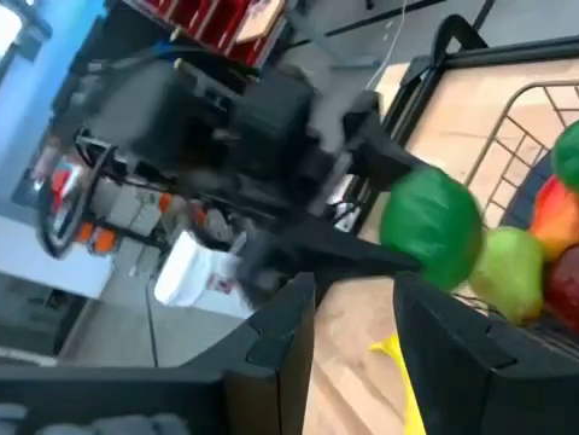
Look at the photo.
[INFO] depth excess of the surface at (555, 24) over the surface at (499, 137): 1.01m
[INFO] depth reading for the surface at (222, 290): 2.48m
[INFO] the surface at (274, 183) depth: 0.26m
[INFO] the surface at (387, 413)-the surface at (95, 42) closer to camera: the surface at (387, 413)
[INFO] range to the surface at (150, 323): 4.18m
